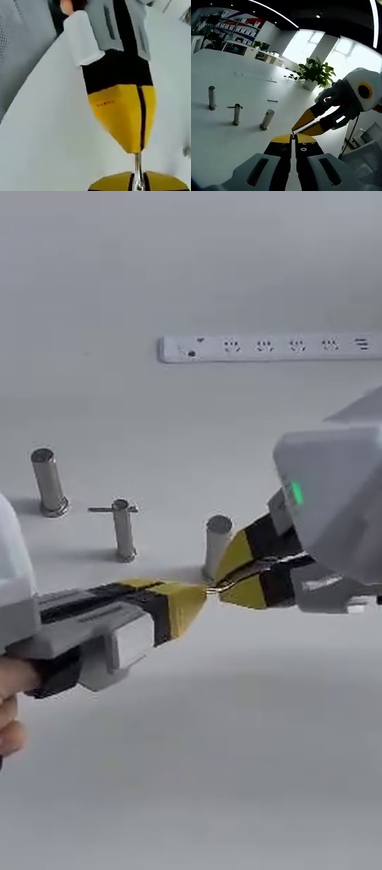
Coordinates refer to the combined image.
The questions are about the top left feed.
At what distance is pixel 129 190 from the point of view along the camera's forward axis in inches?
3.26

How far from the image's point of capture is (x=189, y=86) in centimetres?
30.3

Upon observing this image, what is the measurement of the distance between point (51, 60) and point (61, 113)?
0.098 meters

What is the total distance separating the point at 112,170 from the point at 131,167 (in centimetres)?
2.6

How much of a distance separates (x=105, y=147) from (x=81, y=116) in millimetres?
53

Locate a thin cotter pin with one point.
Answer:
(138, 170)

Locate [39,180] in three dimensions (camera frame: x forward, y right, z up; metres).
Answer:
(0.181, -0.069, -0.098)

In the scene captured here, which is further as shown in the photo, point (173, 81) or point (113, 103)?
point (173, 81)

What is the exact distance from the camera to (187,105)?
0.276m

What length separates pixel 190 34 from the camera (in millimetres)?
419

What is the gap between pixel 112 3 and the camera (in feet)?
0.349

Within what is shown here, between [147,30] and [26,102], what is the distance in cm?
30.8

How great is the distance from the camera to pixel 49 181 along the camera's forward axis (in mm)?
182

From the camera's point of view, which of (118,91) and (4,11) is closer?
(118,91)

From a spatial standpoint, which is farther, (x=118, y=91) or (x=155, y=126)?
(x=155, y=126)

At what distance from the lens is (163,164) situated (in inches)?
8.34

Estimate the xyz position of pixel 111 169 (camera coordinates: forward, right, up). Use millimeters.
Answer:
(201, 17, -91)

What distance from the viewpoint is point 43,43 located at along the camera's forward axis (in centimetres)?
30.0
